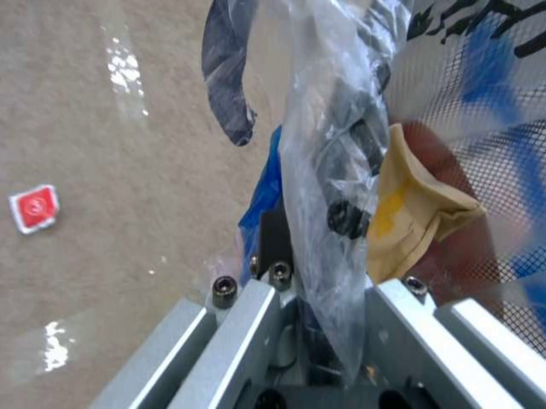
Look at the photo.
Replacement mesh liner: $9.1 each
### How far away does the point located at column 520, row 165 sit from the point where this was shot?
0.171m.

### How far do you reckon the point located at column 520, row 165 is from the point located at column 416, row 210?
I'd say 0.064m.

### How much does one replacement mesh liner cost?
$9.1

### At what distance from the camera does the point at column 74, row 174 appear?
0.405m.

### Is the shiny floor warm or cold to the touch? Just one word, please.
Unknown

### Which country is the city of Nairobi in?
Nairobi is in Kenya.

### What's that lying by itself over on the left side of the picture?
A small red and white square item

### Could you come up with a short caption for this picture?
Robot gripper holding clear plastic

